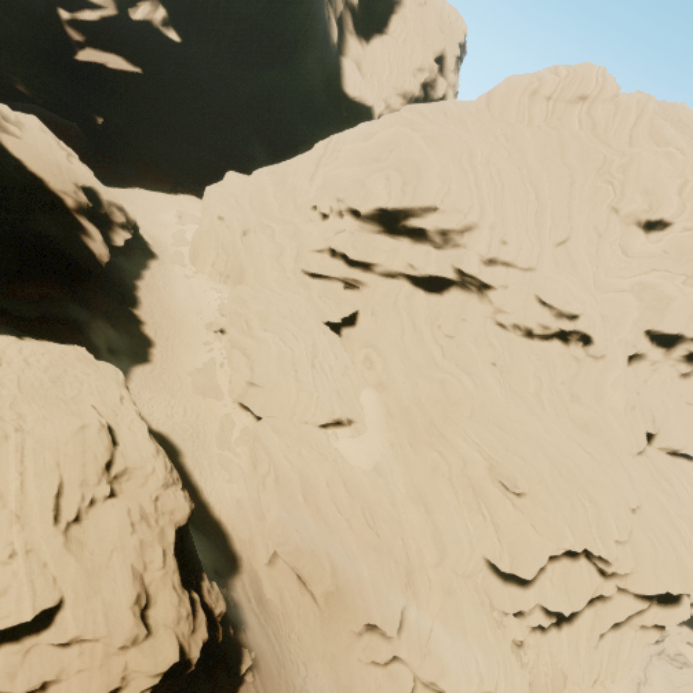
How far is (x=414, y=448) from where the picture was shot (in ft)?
105

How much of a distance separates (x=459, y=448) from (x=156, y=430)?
20512 millimetres

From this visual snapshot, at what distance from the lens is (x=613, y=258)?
38.1 metres

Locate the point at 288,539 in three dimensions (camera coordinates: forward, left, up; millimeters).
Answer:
(25586, 3392, -11118)

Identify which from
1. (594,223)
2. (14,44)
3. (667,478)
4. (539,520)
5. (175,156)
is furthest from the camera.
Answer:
(175,156)

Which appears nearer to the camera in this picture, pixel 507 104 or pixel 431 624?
pixel 431 624

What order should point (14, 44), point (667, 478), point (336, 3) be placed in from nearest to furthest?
point (667, 478), point (14, 44), point (336, 3)

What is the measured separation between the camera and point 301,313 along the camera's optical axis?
35197 mm

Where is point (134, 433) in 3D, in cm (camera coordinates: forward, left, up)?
(1854, 910, -370)

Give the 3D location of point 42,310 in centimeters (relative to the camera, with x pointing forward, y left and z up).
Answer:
(2737, 1954, 231)

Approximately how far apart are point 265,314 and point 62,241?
14224 mm

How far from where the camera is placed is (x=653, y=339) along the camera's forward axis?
35745 millimetres

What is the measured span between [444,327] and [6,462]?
102 ft

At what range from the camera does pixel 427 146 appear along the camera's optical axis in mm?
35017

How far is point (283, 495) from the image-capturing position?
88.4 ft

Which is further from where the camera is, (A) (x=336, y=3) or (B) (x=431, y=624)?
(A) (x=336, y=3)

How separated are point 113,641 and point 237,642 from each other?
31.2 feet

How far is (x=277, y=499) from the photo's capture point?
26.8 meters

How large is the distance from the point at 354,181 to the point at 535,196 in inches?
590

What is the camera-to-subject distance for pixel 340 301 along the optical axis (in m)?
38.1

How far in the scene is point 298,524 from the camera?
1032 inches

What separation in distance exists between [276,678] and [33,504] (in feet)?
50.8

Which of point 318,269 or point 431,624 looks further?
point 318,269
